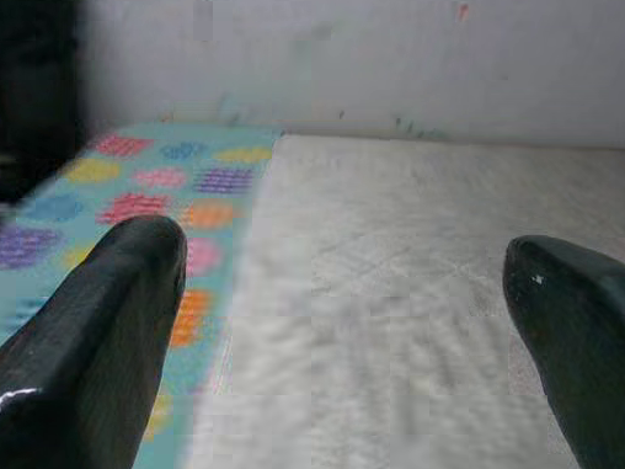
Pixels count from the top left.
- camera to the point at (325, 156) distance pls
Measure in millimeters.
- It's roughly 1325 mm from the lens.
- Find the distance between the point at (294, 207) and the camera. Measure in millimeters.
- Estimated at 1067 mm.
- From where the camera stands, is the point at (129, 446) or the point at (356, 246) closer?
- The point at (129, 446) is nearer the lens.
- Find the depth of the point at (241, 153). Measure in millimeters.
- The camera is 1311 mm from the point at (241, 153).
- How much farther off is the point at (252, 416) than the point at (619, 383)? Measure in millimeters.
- Looks like 534 mm.
